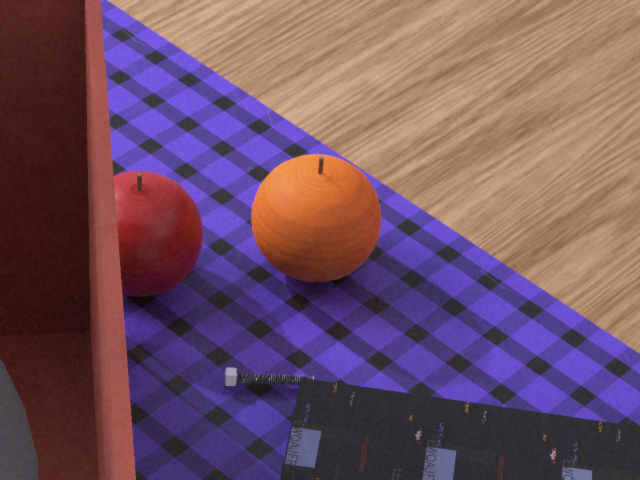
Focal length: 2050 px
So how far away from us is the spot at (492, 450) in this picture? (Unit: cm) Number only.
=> 98.7
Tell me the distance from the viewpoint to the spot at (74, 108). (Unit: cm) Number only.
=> 94.5
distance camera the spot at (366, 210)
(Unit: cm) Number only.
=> 105.5
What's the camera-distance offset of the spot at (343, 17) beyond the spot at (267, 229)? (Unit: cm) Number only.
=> 150.5
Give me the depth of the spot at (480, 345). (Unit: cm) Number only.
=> 106.0
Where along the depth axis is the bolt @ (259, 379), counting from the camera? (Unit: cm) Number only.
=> 102.3
